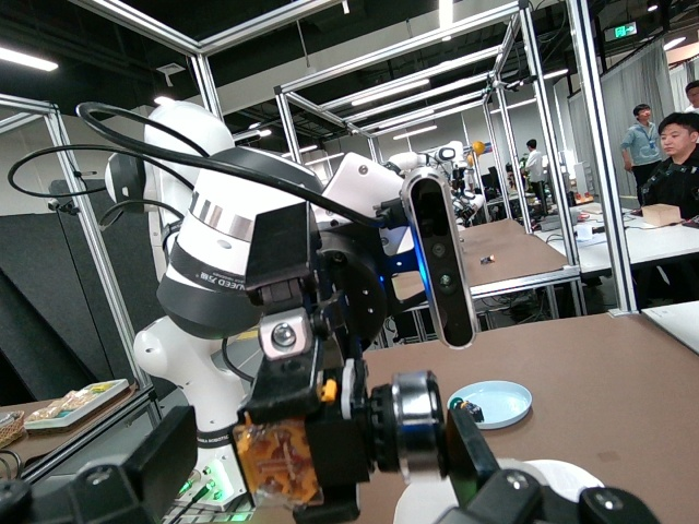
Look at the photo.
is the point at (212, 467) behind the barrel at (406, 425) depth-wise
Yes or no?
yes
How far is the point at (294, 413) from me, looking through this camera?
14.2 centimetres
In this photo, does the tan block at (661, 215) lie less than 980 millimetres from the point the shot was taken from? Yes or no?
no
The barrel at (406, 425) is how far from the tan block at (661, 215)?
289.6 centimetres
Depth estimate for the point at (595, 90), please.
119.9 centimetres
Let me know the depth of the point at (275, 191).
33.3 centimetres
